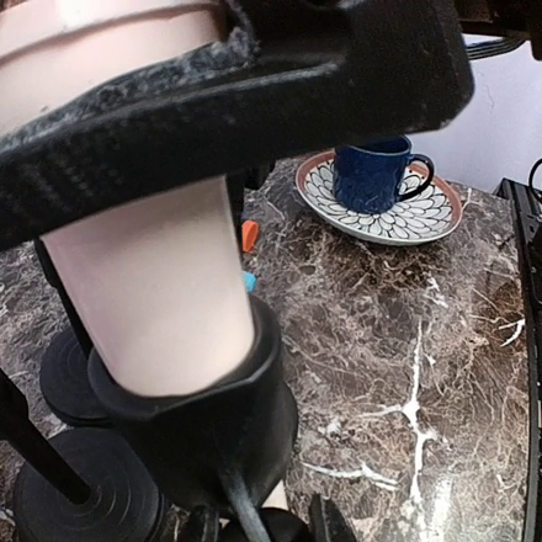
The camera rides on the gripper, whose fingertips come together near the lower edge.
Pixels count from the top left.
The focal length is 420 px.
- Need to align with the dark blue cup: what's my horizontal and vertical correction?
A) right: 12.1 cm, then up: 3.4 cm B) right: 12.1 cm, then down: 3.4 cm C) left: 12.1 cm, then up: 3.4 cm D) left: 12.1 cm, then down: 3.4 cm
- A) right: 12.1 cm, then up: 3.4 cm
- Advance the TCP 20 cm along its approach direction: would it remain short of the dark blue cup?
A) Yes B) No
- A) Yes
